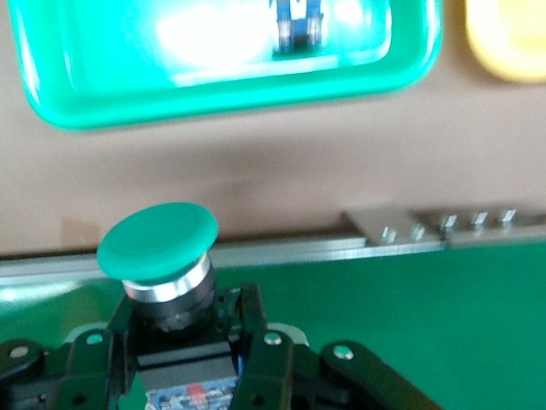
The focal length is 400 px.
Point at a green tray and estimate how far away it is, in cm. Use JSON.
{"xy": [199, 88], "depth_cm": 25.8}
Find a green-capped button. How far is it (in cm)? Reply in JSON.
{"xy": [158, 245], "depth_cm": 12.8}
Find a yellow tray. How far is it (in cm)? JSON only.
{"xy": [511, 5], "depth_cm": 24.0}
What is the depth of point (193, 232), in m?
0.13
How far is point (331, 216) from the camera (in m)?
0.27
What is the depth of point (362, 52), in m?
0.25
